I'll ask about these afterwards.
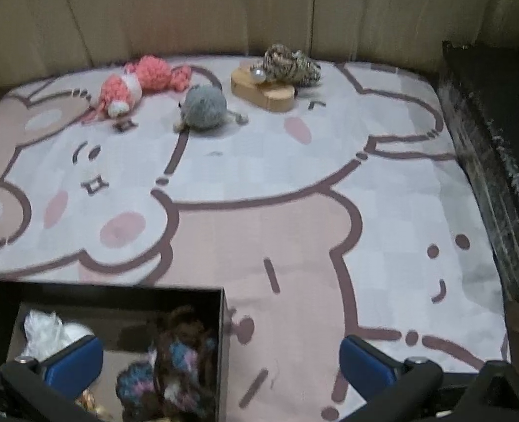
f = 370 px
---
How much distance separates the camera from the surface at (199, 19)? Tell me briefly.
It's about 44 cm away.

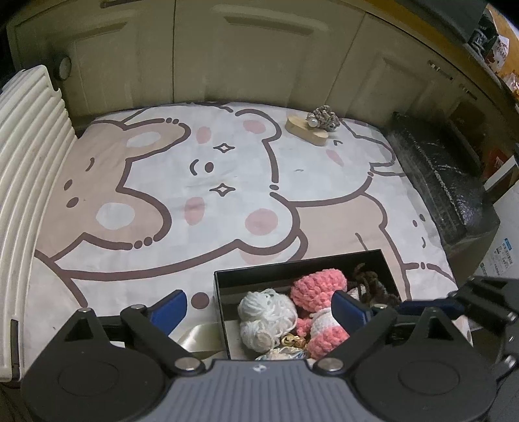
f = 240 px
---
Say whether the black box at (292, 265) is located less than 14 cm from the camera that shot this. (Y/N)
N.

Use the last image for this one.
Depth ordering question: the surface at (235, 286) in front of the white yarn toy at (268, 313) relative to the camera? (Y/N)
N.

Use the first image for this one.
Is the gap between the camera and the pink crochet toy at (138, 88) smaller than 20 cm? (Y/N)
N.

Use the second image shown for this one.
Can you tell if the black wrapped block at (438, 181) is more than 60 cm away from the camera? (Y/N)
N.

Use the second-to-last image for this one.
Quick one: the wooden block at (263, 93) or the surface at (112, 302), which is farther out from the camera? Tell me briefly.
The wooden block at (263, 93) lies farther out.

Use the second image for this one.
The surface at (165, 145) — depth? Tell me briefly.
The surface at (165, 145) sits about 36 cm away.

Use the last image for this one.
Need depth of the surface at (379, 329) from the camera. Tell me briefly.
Looks like 7 cm.

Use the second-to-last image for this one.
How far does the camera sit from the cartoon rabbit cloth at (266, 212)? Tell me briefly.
I'd estimate 34 cm.

